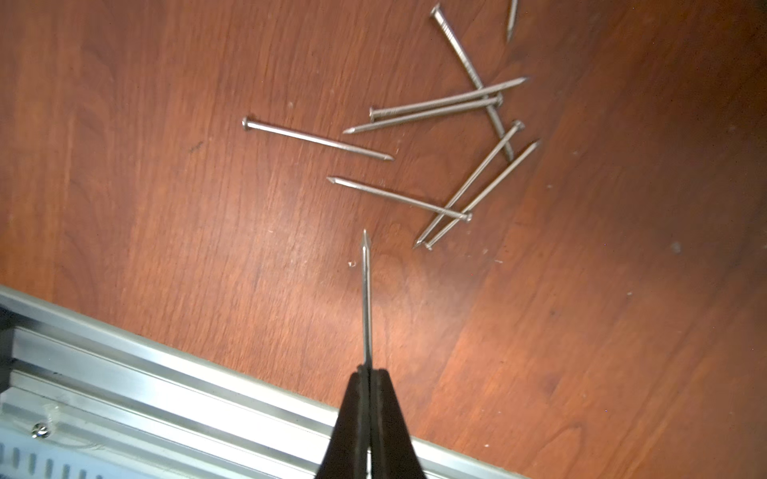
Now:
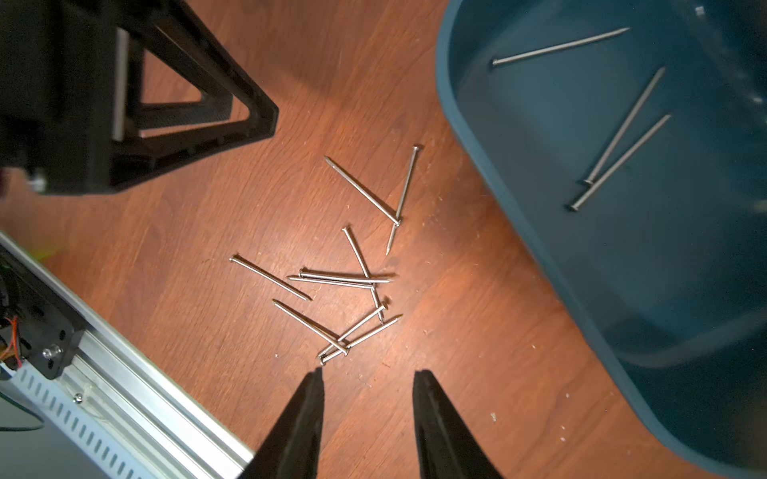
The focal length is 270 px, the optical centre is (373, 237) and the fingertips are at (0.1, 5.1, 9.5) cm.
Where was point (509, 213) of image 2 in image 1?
out of view
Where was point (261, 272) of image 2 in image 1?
[300, 136]
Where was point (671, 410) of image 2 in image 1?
out of view
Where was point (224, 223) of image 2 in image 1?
[215, 67]
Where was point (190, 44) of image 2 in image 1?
out of view
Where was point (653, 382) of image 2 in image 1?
out of view
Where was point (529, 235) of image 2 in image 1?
out of view
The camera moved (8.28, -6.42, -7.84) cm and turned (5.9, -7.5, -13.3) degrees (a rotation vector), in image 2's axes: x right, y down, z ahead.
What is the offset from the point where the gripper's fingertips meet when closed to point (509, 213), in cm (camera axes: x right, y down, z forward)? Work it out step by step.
In image 1: out of view, so can't triangulate
Estimated depth ≈ 11.9 cm
Right of the camera = (x - centre x) · depth / focal length = (509 - 373) · 11.9 / 270 = 6.0 cm
Down from the camera = (y - centre y) · depth / focal length = (213 - 237) · 11.9 / 270 = -1.1 cm
From the fingertips = (right, down, depth) - fingertips = (6.0, -1.1, 11.9) - (0.1, 5.1, 9.5) = (5.9, -6.2, 2.4) cm
Between the fingers? no
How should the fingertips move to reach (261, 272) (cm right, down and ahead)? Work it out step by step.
In image 1: (300, 136)
Lens distortion: small
Corrected for the turn = (300, 136) rotated by (-5.9, 7.5, 13.3) degrees = (359, 159)
Parallax in y = 159 - 272 = -113 px
Pixels from centre = 159 - 237 = -78 px
Depth = (focal length · move down - pixels from centre · move ahead) / parallax = (270 · (-6.42) - (-78) · (-7.84)) / (-113) = (-1733.4 - 611.52) / (-113) = -2344.92 / (-113) = 20.8 cm
Right of the camera = (x - centre x) · depth / focal length = (261 - 373) · 20.8 / 270 = -8.6 cm
Down from the camera = (y - centre y) · depth / focal length = (272 - 237) · 20.8 / 270 = 2.7 cm
From the fingertips = (right, down, depth) - fingertips = (-8.6, 2.7, 20.8) - (0.1, 5.1, 9.5) = (-8.7, -2.4, 11.3) cm
Between the fingers? no
